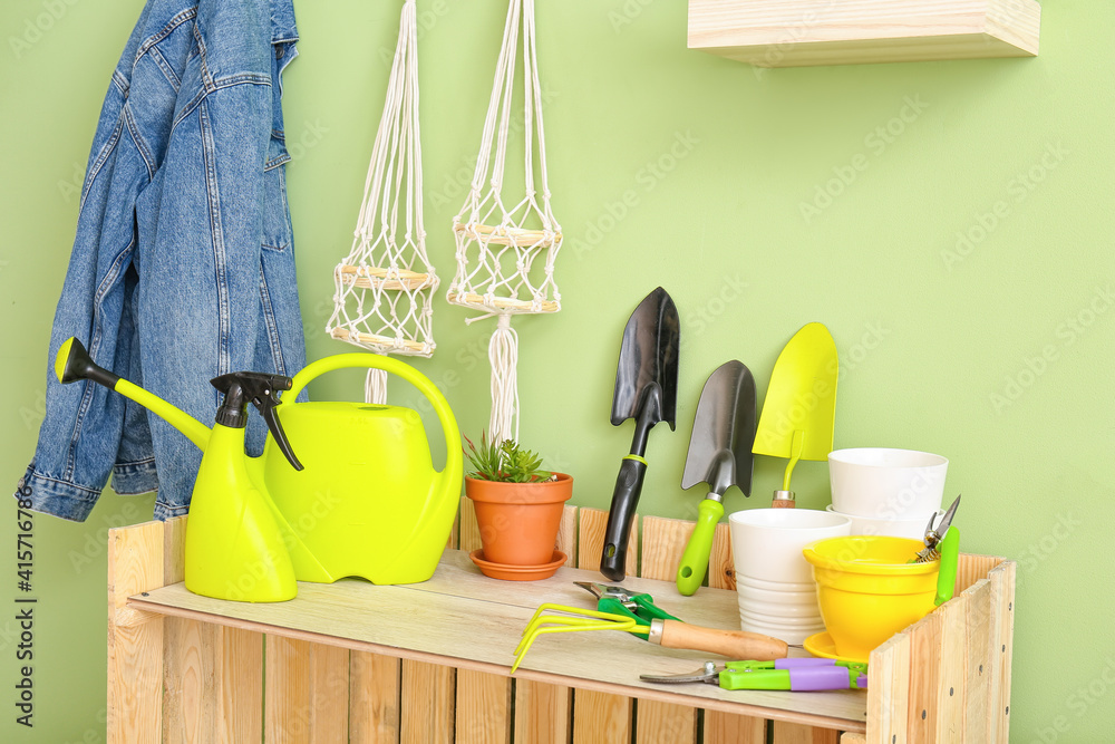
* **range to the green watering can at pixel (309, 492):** 160 cm.
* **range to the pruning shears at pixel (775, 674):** 132 cm.
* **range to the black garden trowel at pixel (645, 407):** 165 cm.
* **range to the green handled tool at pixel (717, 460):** 163 cm.
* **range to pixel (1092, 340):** 149 cm.
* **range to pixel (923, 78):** 154 cm.
